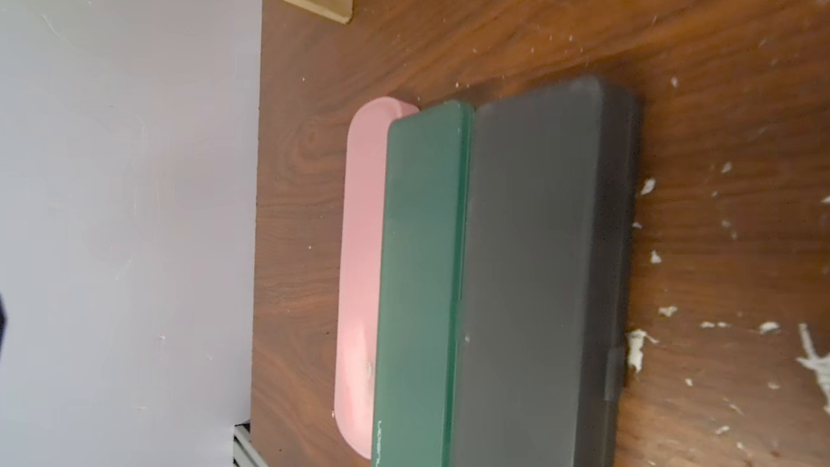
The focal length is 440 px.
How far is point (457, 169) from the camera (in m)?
0.21
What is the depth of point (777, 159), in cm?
13.3
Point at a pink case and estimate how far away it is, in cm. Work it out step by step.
Position in the image: (368, 130)
Edges: (340, 432), (386, 97)
Size in the image = sqrt((386 - 340)^2 + (432 - 97)^2) = 338 px
Physical size ≈ 22.1 cm
Depth = focal length * physical size / size in the image = 440 * 22.1 / 338 = 28.8 cm
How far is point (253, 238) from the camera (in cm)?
61.1
